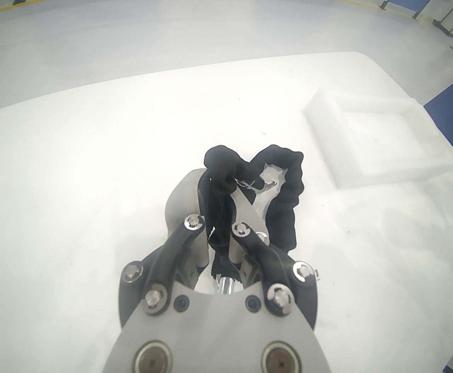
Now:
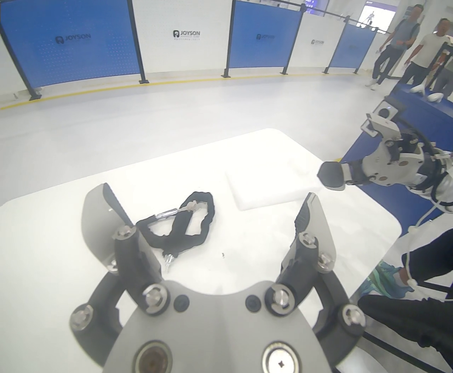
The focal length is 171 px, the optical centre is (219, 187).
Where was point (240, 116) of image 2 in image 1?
[276, 40]
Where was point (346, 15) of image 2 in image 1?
out of view
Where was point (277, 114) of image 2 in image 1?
[323, 46]
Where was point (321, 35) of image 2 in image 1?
out of view
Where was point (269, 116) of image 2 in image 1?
[313, 46]
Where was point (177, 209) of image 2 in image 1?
hidden
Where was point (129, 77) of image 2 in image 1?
out of view
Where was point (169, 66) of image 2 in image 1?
out of view
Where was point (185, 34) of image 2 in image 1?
out of view
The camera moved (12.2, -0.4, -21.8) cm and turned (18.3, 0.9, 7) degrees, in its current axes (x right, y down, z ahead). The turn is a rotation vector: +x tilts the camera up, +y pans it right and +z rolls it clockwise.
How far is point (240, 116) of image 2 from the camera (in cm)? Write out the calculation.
Same point in image 1: (276, 40)
Lens distortion: too large to triangulate
Estimated depth ≈ 223.5 cm
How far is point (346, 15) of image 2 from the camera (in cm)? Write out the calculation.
Same point in image 1: out of view, so can't triangulate
Estimated depth ≈ 329.9 cm
